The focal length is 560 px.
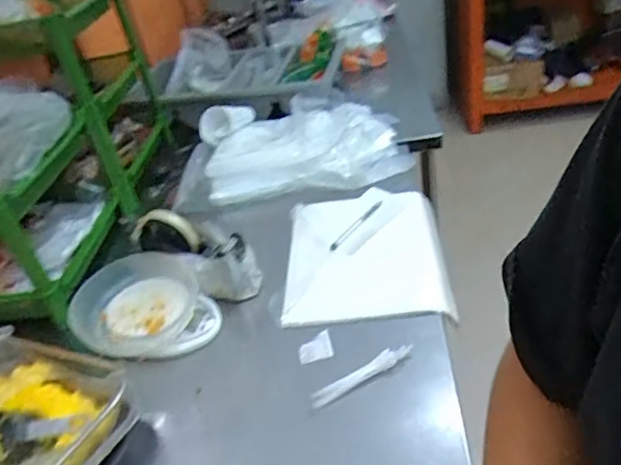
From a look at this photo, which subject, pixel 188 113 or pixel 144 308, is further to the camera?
pixel 188 113

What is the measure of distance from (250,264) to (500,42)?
202.5cm

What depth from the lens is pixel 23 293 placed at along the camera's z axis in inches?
31.31

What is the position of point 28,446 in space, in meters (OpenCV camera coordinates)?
(-0.303, 0.230, 0.614)

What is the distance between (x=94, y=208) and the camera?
949mm

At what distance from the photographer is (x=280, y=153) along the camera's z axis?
3.318ft

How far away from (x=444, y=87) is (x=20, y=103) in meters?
1.785

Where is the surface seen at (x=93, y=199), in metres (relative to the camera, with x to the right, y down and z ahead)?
(-0.368, -0.056, 0.969)

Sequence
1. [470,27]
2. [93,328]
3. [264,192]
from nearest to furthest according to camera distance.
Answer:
[93,328] < [264,192] < [470,27]

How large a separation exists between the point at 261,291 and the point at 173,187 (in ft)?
1.406

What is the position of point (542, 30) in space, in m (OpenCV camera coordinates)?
(1.005, -0.875, 2.422)

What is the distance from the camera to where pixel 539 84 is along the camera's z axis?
243.6cm

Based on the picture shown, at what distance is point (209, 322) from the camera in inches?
29.13

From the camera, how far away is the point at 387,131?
3.411ft

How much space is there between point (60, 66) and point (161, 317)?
0.517m

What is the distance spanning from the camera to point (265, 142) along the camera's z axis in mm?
1054

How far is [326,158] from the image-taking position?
3.145ft

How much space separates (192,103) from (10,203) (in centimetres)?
63.9

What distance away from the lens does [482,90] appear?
7.784ft

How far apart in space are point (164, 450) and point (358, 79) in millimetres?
930

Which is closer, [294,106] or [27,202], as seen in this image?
[27,202]

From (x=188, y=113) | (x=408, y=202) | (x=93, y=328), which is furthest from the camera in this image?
(x=188, y=113)

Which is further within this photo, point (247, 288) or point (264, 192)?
point (264, 192)
